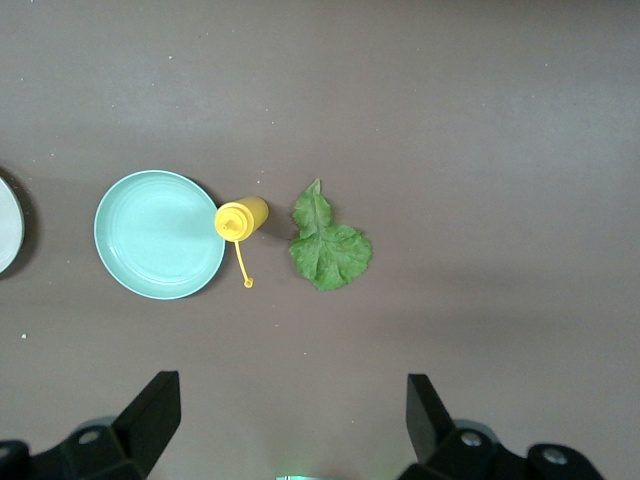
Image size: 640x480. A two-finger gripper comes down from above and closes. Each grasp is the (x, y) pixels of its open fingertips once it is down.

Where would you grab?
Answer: [[221, 196], [253, 242]]

